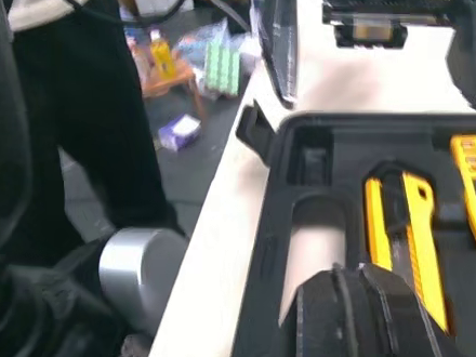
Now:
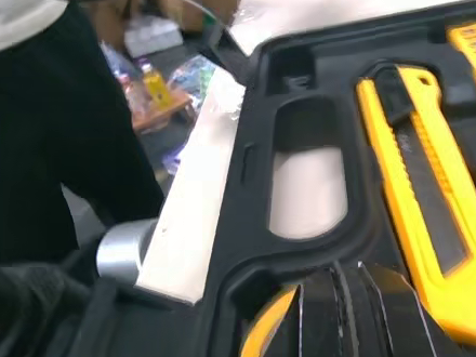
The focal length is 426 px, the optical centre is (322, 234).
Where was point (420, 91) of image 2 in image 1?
[417, 204]
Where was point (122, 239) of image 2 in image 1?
[126, 246]
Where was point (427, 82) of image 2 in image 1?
[425, 195]
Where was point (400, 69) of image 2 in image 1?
[404, 176]
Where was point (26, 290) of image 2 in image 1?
[43, 299]
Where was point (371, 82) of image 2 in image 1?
[378, 183]
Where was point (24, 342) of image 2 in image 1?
[38, 349]
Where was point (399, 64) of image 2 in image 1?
[404, 168]
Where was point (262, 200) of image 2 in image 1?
[276, 296]
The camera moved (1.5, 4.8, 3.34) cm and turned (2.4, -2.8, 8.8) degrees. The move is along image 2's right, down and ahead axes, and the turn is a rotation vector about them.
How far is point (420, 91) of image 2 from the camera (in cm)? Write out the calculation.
Same point in image 1: (417, 204)
Lens distortion: small
With the camera's turn undone = (417, 204) rotated by (-2.4, 2.8, -8.8) degrees = (434, 206)
Disparity in y = 206 - 91 = 115 px
Pixels from centre = 206 - 234 = -28 px
Depth = (focal length * move down - pixels from centre * move ahead) / disparity = (426 * 4.8 - (-28) * 3.34) / 115 = (2044.8 - (-93.52)) / 115 = 2138.32 / 115 = 18.6 cm
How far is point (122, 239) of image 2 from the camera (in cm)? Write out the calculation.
Same point in image 1: (126, 246)
Lens distortion: small
With the camera's turn undone = (126, 246) rotated by (-2.4, 2.8, -8.8) degrees = (155, 291)
Disparity in y = 291 - 239 = 52 px
Pixels from centre = 291 - 234 = 57 px
Depth = (focal length * move down - pixels from centre * move ahead) / disparity = (426 * 4.8 - 57 * 3.34) / 52 = (2044.8 - 190.38) / 52 = 1854.42 / 52 = 35.7 cm
